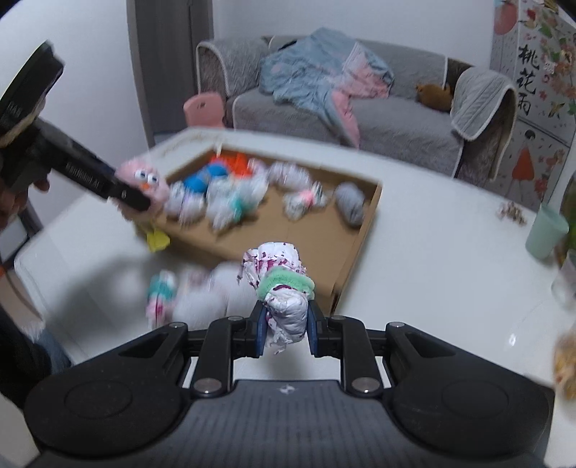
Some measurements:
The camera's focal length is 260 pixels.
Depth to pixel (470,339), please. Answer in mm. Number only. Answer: 241
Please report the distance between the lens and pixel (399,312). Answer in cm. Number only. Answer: 27.7
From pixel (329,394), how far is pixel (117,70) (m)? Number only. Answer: 1.714
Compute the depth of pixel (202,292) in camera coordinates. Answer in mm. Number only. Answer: 238
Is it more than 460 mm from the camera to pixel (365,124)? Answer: Yes
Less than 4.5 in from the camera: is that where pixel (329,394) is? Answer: Yes
